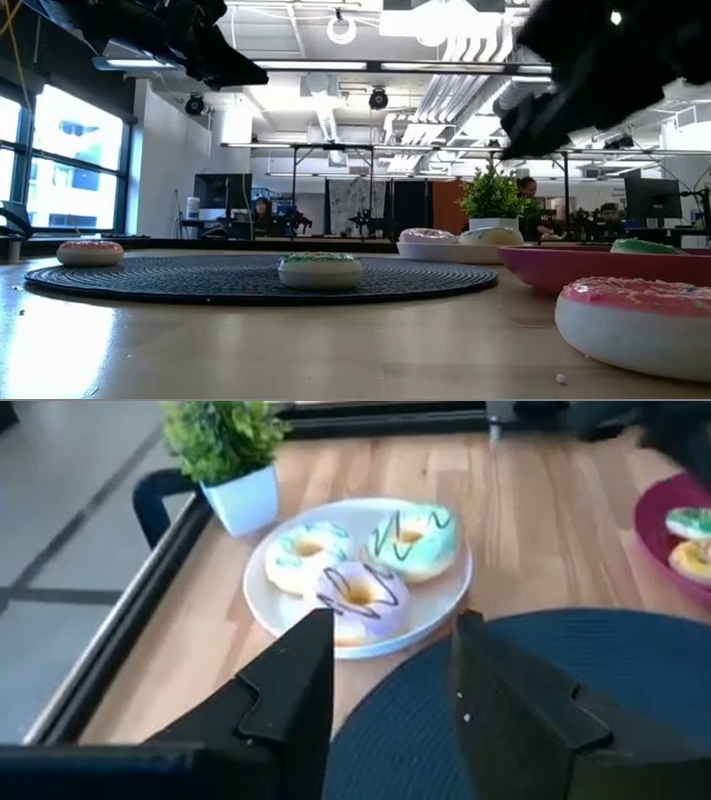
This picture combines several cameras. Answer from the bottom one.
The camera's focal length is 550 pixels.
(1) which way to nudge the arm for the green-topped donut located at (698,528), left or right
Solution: My answer: right.
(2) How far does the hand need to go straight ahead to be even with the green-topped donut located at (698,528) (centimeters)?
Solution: 33.1 centimeters in the pointing direction.
